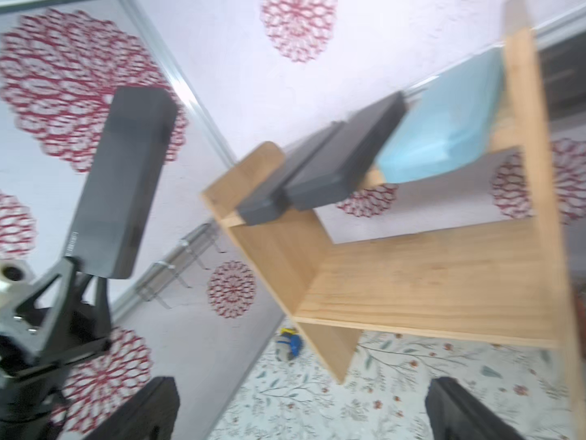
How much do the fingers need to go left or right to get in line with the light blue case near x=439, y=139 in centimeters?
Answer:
Right by 8.9cm
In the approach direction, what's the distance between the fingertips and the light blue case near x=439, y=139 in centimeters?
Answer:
12.6cm
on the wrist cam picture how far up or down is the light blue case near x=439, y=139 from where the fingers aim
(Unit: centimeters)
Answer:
Up by 6.2cm
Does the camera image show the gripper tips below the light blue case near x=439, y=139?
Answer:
Yes
